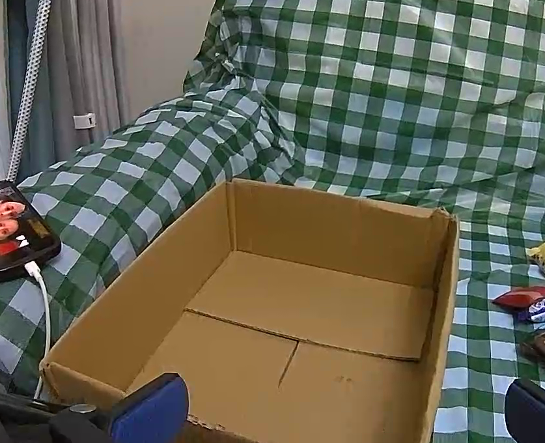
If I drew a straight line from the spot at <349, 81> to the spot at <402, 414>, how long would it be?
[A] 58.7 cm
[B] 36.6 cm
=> [A]
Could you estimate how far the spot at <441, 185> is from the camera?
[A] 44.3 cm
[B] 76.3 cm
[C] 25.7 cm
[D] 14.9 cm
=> [B]
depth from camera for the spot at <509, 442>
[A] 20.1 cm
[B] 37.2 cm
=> [B]
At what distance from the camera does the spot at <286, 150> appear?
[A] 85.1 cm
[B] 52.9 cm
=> [A]
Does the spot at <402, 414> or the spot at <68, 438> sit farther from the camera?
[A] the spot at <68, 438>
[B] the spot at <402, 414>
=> [B]
